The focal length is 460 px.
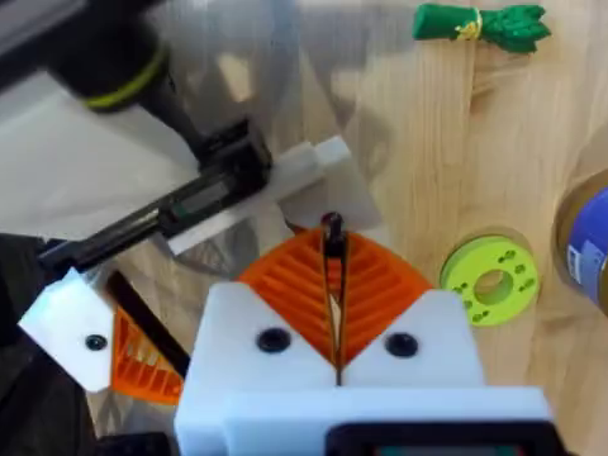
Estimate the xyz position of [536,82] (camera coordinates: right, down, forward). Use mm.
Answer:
(190, -119, 367)

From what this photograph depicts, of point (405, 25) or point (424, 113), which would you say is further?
point (424, 113)

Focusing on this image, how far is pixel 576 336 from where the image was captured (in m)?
0.47

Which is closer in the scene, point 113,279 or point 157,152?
point 157,152

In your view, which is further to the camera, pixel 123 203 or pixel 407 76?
pixel 407 76

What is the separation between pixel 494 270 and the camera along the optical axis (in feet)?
1.41

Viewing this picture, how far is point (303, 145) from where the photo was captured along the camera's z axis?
8.29 inches

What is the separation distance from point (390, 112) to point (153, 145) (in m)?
0.26

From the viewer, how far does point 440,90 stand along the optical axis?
36.7 cm

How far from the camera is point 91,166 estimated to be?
13.5 centimetres

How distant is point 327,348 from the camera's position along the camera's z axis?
147mm

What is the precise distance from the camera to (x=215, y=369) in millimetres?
133

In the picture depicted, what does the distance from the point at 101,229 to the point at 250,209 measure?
0.192 feet

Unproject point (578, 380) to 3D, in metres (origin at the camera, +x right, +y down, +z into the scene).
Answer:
(0.299, 0.167, 0.494)

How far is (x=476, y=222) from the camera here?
413mm

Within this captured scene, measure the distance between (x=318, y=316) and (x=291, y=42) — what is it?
25.3cm

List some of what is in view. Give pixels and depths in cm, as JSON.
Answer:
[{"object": "dark-green vegetable", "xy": [479, 23], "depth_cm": 33.1}, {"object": "thin black screw", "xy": [331, 231], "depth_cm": 18.9}]

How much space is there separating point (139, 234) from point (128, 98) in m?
0.12
